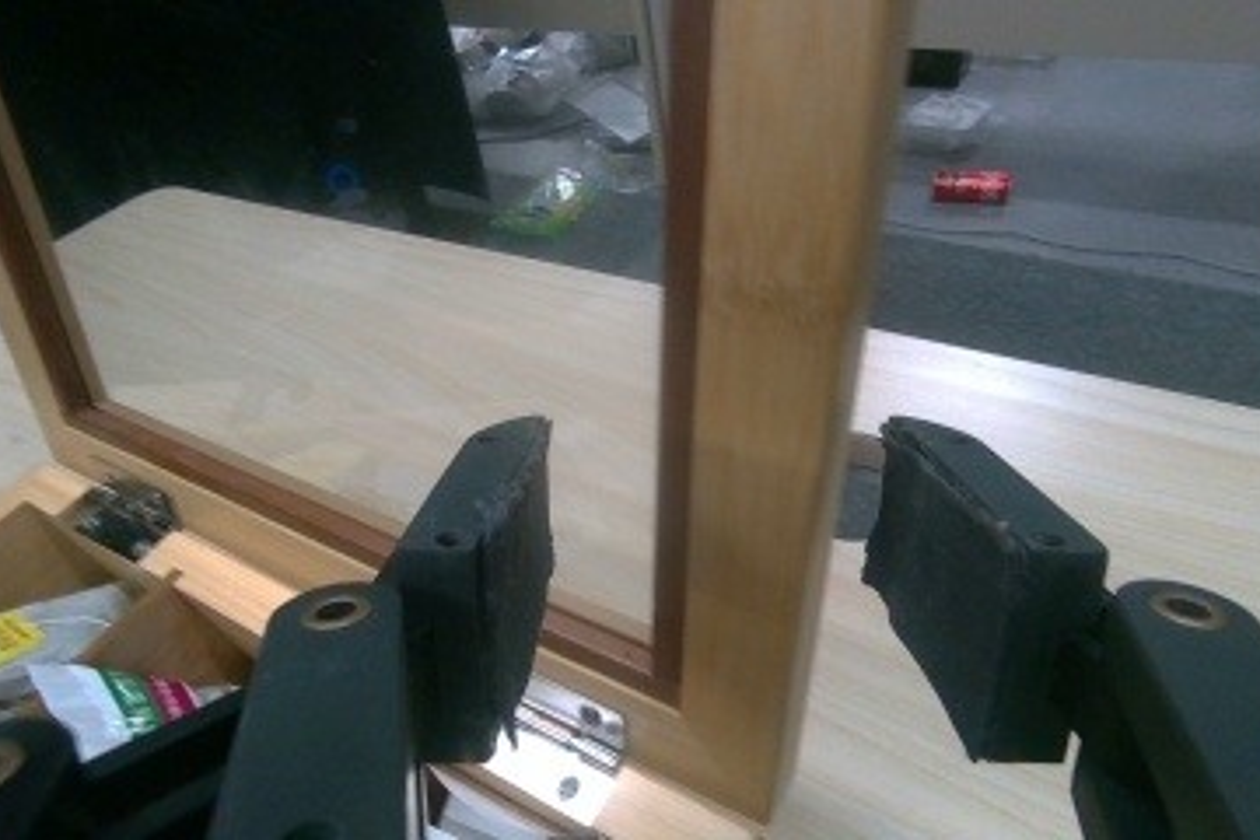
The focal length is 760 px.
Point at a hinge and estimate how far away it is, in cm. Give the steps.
Position in the image: (124, 516)
Edge pixels: (98, 543), (155, 486)
Size in pixels = √((155 - 98)² + (543 - 486)²) = 81 px
Real size ≈ 2.2 cm
Depth = focal length × real size / size in pixels = 760 × 2.2 / 81 = 20.6 cm
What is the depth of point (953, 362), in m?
0.306
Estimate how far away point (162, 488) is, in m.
0.196
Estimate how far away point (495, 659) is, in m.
0.075
